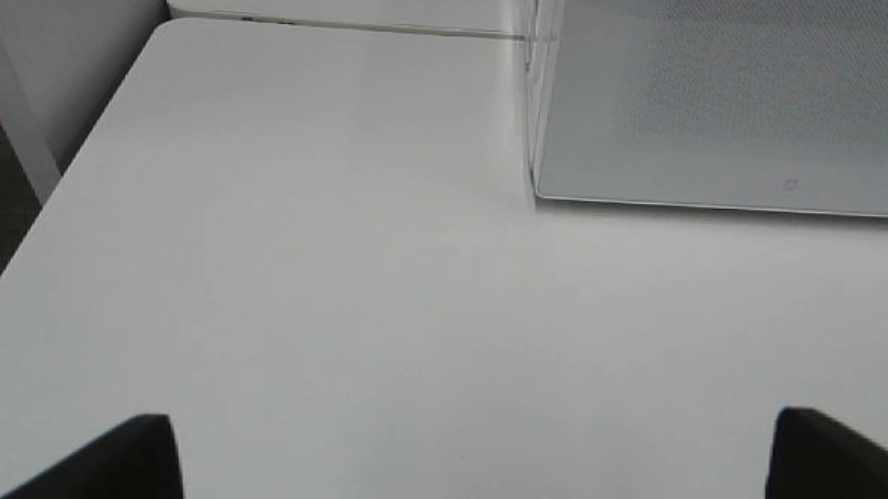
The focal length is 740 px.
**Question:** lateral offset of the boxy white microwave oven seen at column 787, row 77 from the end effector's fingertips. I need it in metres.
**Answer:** 0.180 m right

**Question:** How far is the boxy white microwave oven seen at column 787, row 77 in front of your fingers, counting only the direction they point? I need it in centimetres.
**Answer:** 33.6 cm

